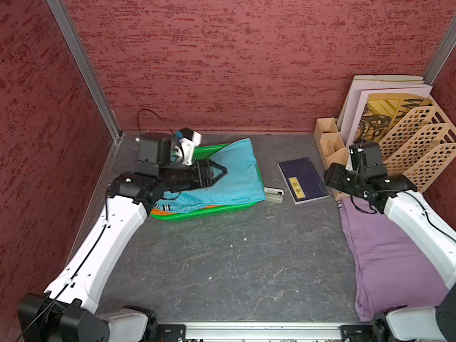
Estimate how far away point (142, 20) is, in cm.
89.5
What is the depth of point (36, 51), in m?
0.788
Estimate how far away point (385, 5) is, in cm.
86.2
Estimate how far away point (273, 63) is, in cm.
100.9
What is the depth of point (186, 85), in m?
1.087
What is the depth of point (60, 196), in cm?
89.8
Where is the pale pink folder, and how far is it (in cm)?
(363, 86), 99.4 cm
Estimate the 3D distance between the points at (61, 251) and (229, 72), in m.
0.795
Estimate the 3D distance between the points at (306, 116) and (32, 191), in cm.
96.4
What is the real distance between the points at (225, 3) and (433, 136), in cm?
76.8
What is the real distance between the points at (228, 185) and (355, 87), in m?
0.536
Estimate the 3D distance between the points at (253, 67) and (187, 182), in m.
0.547
